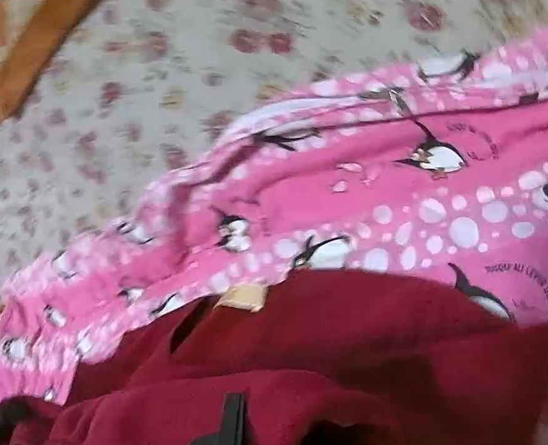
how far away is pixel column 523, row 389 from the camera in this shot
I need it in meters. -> 0.109
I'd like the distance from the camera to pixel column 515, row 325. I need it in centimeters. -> 14.6
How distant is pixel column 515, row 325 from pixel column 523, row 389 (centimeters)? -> 4.4
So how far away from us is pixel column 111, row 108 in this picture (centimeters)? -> 37.2
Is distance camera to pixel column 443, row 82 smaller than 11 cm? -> no
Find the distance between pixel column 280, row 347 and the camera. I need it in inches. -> 8.5
